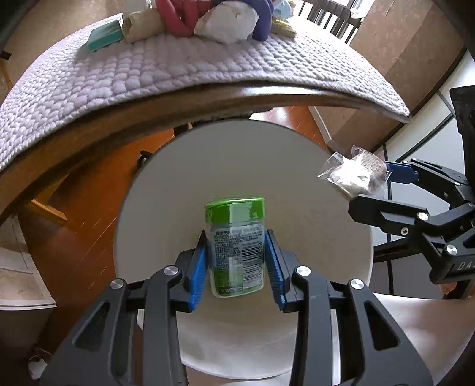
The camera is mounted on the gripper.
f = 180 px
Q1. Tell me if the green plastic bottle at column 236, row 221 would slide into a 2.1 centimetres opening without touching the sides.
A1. nope

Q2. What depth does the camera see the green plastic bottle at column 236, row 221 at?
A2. It's roughly 4.0 inches from the lens.

